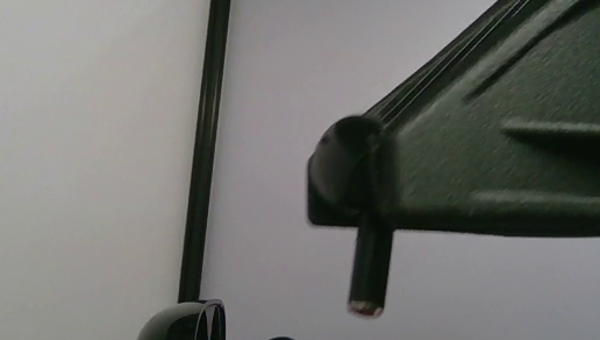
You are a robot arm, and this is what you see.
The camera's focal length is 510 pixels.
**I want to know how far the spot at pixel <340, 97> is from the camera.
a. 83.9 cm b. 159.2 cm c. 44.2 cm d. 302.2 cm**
a.

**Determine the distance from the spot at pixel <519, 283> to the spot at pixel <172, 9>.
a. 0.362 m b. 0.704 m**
b.

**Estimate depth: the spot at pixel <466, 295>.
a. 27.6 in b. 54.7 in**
a.

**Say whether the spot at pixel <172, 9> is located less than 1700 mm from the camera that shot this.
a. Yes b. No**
a.

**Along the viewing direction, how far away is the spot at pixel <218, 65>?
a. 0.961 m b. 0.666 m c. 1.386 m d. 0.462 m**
a.

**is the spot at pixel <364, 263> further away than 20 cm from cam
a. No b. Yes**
a.

